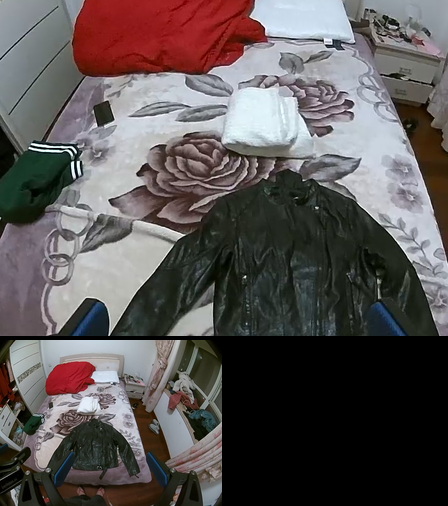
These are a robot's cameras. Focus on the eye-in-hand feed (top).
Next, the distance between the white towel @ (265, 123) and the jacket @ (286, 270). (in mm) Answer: 613 millimeters
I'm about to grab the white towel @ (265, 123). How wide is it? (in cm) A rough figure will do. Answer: 35 centimeters
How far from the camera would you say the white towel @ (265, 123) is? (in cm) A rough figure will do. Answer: 126 centimeters
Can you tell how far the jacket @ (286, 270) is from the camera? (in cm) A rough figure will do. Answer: 98 centimeters
